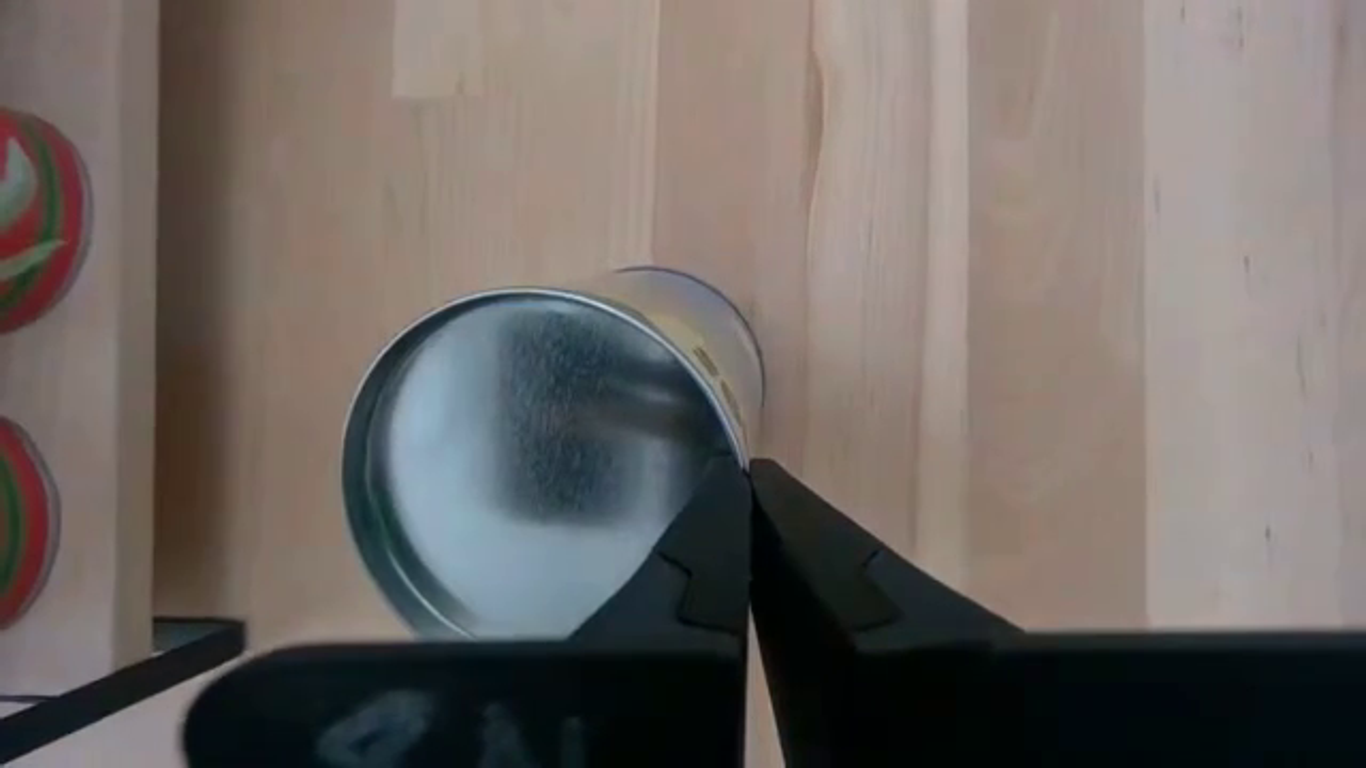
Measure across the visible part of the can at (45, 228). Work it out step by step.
Actual size ≈ 5.4 cm
Edges: (45, 122), (45, 312)
Size in the image = 312 − 122 = 190 px
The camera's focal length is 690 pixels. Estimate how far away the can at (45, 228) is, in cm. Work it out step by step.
Distance = focal length × actual size ÷ size in the image = 690 × 5.4 ÷ 190 = 19.6 cm
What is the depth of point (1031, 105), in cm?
19.8
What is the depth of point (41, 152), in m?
0.19
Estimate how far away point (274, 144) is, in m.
0.24
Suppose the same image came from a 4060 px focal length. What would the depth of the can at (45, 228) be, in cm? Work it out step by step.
Distance = focal length × actual size ÷ size in the image = 4060 × 5.4 ÷ 190 = 115.4 cm
